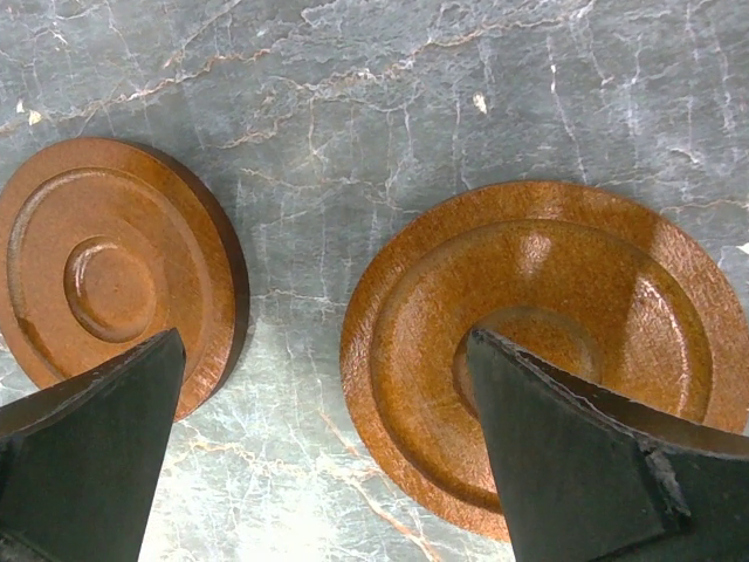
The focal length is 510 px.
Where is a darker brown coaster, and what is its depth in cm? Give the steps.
Pixel: (543, 260)
Edge pixels: (357, 425), (711, 261)
Apparent span = √((711 − 357)² + (425 − 261)²) = 390 px
Actual span ≈ 10.9 cm
Distance = focal length × actual span / apparent span = 510 × 10.9 / 390 = 14.3 cm
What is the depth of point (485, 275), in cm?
14.4
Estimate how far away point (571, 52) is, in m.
0.135
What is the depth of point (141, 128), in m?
0.178
